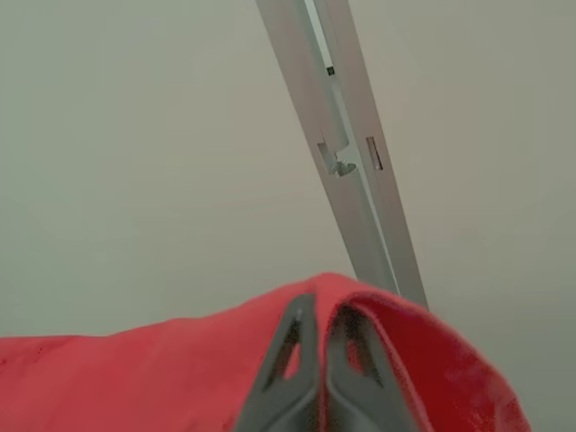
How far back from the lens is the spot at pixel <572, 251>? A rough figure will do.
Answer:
about 49 cm
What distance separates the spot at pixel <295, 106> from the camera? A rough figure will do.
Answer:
about 53 cm
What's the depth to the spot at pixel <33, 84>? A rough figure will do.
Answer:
about 65 cm
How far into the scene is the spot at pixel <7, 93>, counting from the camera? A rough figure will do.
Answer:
about 68 cm
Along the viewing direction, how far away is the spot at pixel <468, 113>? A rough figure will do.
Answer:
about 46 cm
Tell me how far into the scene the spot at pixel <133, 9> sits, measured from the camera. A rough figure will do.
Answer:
about 54 cm
